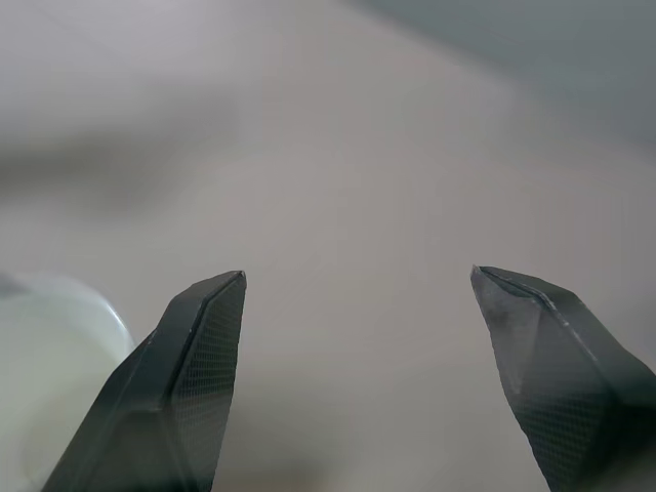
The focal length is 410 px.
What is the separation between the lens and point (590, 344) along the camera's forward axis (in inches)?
2.51

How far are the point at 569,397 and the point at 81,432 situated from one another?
0.249ft

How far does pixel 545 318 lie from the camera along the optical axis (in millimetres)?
71

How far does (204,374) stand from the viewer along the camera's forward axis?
0.070m

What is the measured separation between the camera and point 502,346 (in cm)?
8.6

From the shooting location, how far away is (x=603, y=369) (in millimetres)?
60

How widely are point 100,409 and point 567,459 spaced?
7.5 centimetres

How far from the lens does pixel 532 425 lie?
0.246ft

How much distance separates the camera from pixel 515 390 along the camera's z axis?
8.1cm

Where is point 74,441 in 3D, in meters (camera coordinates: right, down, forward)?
(-0.036, 0.028, 0.058)

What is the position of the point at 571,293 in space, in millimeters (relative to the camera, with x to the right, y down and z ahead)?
(46, 9, 75)

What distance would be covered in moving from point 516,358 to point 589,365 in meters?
0.020

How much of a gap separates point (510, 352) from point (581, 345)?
0.020 metres

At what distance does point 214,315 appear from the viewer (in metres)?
0.077

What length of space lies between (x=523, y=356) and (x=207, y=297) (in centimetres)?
6.2

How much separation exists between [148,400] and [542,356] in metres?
0.066

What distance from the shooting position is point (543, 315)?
7.2 cm

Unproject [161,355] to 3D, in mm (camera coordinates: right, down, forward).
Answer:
(-26, 17, 64)
